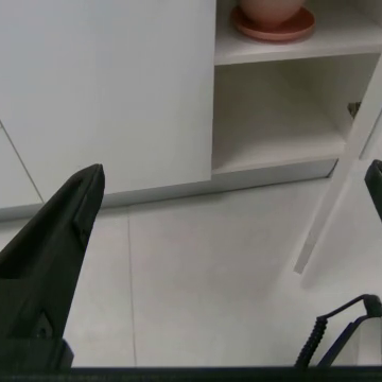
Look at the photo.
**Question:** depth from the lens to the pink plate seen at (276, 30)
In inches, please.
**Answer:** 26.6

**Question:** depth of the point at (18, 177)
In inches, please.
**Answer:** 29.6

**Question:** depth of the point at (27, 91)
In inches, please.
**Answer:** 24.4

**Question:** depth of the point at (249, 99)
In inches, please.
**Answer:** 39.9

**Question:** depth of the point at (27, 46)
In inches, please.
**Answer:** 22.4

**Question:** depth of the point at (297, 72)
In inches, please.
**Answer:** 42.9

